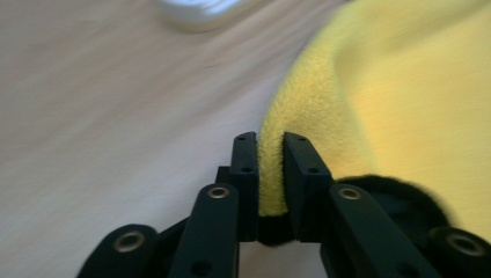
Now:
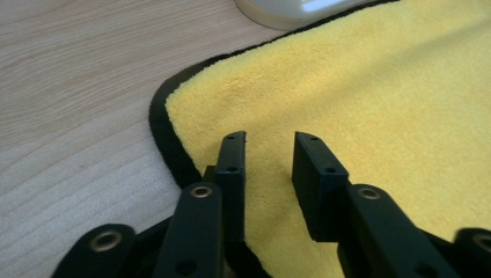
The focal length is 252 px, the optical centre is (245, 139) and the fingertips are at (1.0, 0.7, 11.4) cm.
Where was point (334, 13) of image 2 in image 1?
[237, 9]
